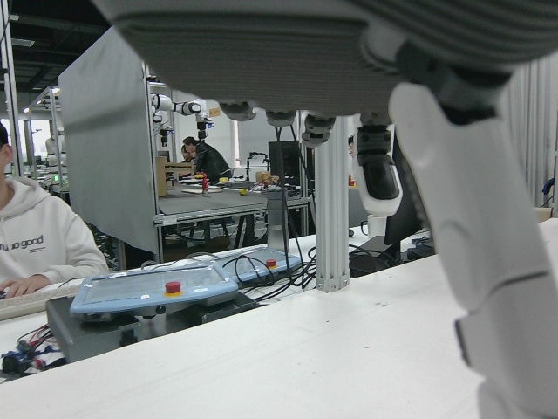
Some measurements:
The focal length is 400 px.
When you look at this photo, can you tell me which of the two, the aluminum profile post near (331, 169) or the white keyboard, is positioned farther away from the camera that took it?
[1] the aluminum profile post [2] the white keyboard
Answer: [2]
